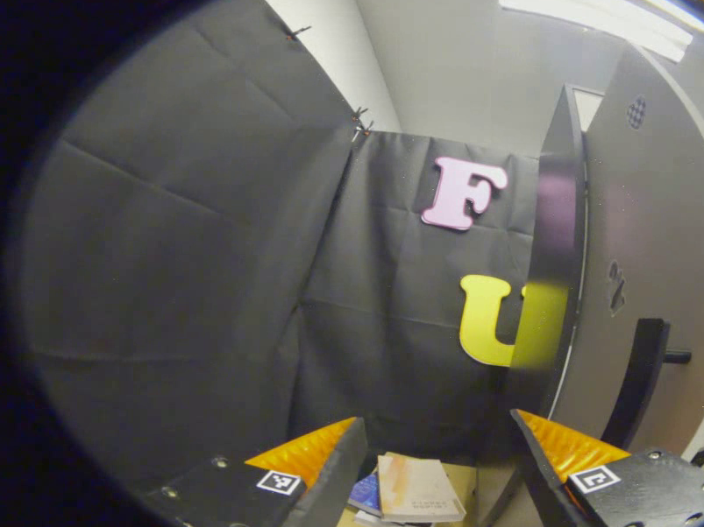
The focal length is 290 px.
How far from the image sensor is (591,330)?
0.24m

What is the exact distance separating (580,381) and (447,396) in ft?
2.47

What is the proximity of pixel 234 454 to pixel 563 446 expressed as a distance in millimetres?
888

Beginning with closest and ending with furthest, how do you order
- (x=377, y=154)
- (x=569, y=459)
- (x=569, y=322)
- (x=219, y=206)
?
(x=569, y=459)
(x=569, y=322)
(x=219, y=206)
(x=377, y=154)

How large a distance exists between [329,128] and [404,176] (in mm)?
428

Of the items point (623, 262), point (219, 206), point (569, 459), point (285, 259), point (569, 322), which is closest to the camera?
point (569, 459)

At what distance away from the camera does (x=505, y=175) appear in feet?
3.68

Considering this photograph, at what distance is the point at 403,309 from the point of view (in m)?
1.00

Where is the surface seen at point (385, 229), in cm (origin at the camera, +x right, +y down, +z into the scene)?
(13.1, -15.5, 112.2)

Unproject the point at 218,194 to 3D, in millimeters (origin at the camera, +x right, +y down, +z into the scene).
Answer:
(-347, -194, 632)

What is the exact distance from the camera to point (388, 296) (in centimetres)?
103.0

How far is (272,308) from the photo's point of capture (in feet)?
2.79

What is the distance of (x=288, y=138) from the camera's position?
83.3 cm

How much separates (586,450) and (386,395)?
96.8 centimetres

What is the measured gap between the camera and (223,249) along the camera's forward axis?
26.38 inches

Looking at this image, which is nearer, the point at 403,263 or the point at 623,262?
the point at 623,262

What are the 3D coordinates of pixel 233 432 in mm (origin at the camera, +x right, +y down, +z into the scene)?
(-390, 525, 622)

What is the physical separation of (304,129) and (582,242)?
937mm

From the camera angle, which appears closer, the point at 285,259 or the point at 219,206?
the point at 219,206

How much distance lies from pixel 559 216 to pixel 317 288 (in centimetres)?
84.1

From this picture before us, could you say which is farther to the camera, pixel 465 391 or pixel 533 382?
pixel 465 391

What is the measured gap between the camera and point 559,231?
0.39 metres

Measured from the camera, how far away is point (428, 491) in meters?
0.46
